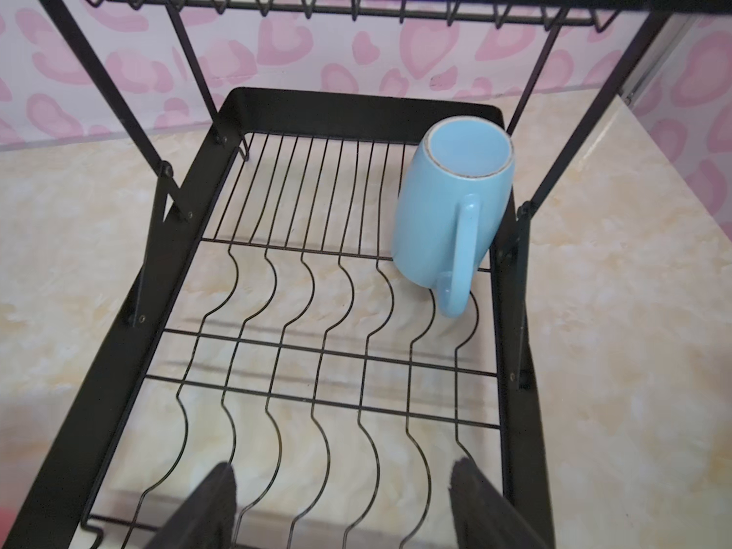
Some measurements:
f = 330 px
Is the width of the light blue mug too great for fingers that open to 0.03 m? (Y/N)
Y
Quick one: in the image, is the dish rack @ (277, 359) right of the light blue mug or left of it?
left
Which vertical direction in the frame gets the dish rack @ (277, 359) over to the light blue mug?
up
